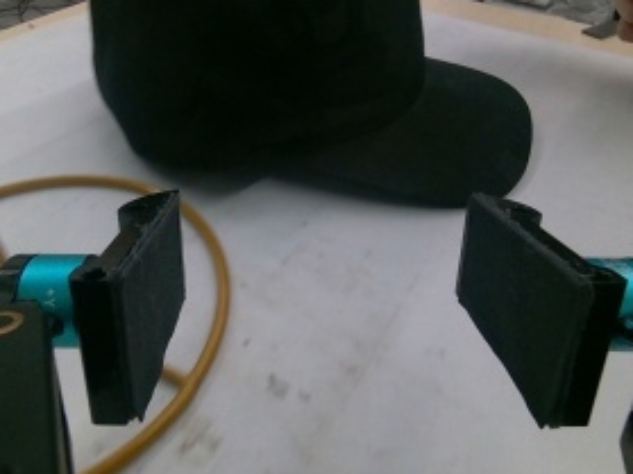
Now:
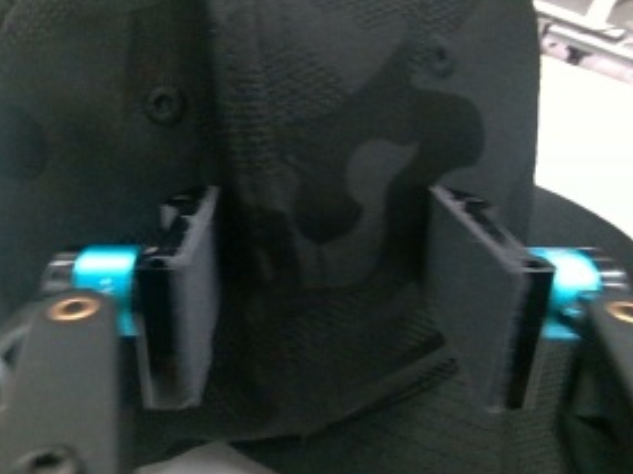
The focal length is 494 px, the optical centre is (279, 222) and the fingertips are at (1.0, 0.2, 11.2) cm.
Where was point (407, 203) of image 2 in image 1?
[344, 27]
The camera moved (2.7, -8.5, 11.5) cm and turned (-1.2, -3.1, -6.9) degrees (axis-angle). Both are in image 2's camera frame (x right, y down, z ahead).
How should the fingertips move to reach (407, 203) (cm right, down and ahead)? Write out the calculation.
Same point in image 1: (344, 27)
Lens distortion: small
Without the rotation = (344, 27) rotated by (1.2, 3.1, 6.9) degrees = (396, 24)
Disparity in y = 24 - 203 = -179 px
Pixels from centre = 24 - 222 = -198 px
Depth = (focal length · move down - pixels from centre · move ahead) / disparity = (494 · (-8.5) - (-198) · 11.5) / (-179) = (-4199 - (-2277)) / (-179) = -1922 / (-179) = 10.7 cm
Right of the camera = (x - centre x) · depth / focal length = (407 - 279) · 10.7 / 494 = 2.8 cm
Down from the camera = (y - centre y) · depth / focal length = (203 - 222) · 10.7 / 494 = -0.4 cm
From the fingertips = (right, down, depth) - fingertips = (2.8, -0.4, 10.7) - (1.0, 0.2, 11.2) = (1.8, -0.6, -0.5) cm
If I closed now, would that point be between the fingertips? yes
